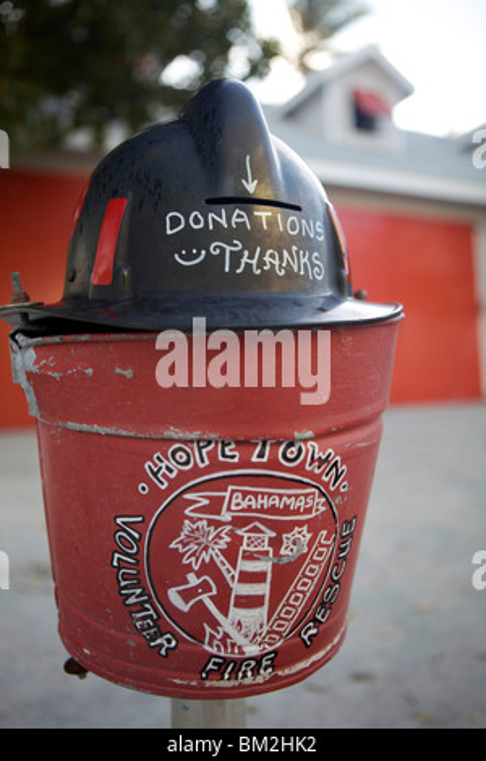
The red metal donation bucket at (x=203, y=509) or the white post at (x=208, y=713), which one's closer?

the red metal donation bucket

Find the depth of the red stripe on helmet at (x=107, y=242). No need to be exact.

around 60 centimeters

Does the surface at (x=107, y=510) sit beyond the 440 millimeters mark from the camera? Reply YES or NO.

YES

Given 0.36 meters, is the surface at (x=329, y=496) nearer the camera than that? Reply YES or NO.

NO

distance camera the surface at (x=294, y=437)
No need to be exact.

around 57 centimeters

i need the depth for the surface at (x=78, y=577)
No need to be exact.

around 62 centimeters

